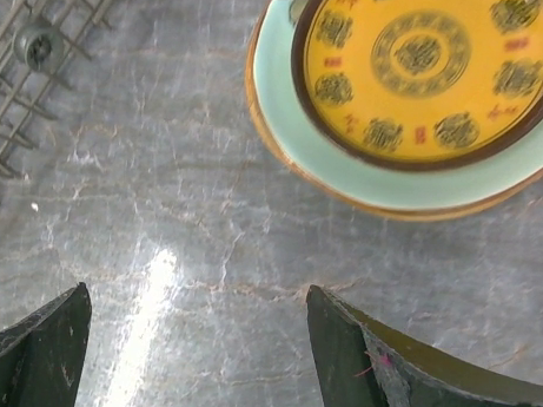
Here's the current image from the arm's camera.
Pushed sideways the short way to the frame's border, which border does the cream plate seen at (x=443, y=194) hit, left or right?
Right

Does hugging the left side of the frame give more or less clearance from the yellow-patterned plate seen at (x=432, y=57) than hugging the right side?
More

Does the yellow-patterned plate seen at (x=432, y=57) come after or before the image centre in a left-to-right scan?
After

